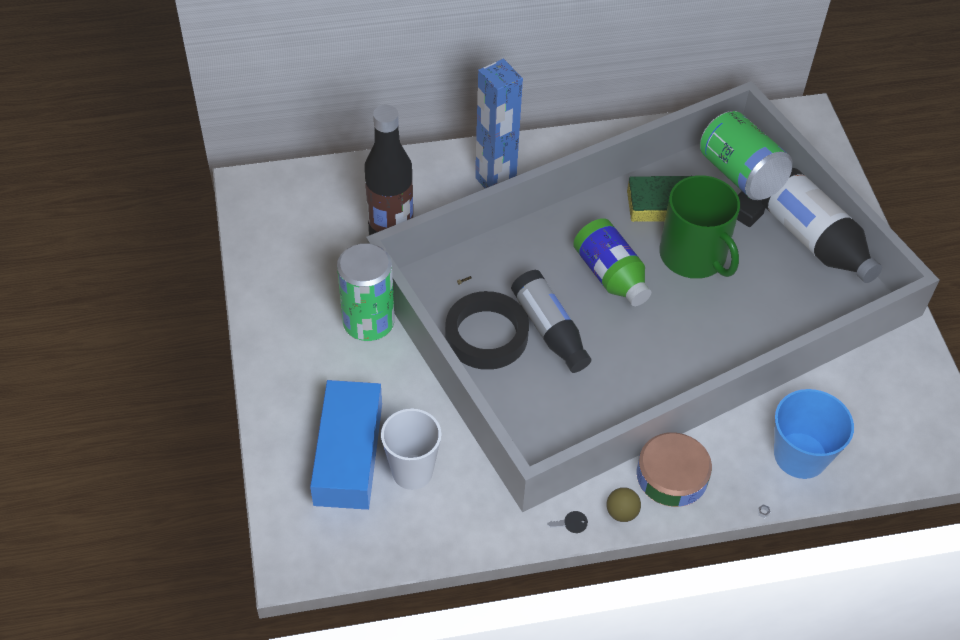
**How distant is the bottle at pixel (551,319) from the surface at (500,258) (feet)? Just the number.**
0.5

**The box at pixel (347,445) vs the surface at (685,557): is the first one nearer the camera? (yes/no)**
Yes.

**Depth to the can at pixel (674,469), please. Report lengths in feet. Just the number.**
5.2

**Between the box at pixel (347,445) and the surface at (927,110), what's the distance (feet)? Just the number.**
6.1

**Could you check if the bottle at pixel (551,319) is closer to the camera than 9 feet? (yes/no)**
Yes.

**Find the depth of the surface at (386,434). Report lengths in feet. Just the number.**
5.1

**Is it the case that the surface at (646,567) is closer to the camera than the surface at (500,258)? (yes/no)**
No.

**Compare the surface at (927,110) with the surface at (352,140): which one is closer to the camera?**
surface at (352,140)

